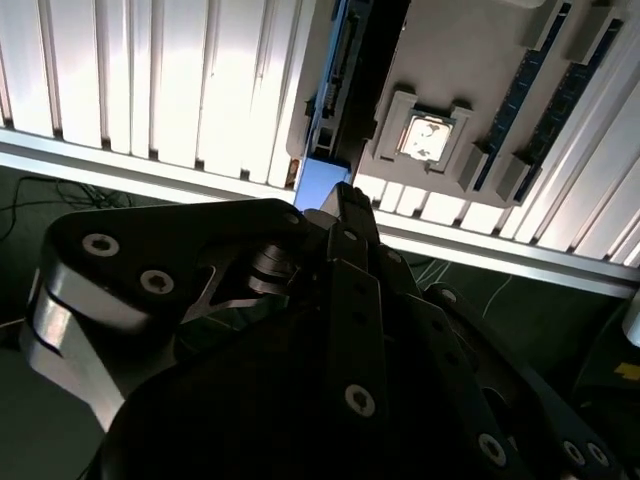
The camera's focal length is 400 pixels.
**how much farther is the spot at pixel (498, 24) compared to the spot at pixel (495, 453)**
21.1cm.

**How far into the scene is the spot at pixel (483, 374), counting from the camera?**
10.1cm.

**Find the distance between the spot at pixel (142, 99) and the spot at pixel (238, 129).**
7.9cm.

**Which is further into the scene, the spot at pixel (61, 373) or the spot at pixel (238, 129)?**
The spot at pixel (238, 129).

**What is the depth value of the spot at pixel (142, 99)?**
31.6cm.

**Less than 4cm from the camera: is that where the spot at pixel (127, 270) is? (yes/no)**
No.

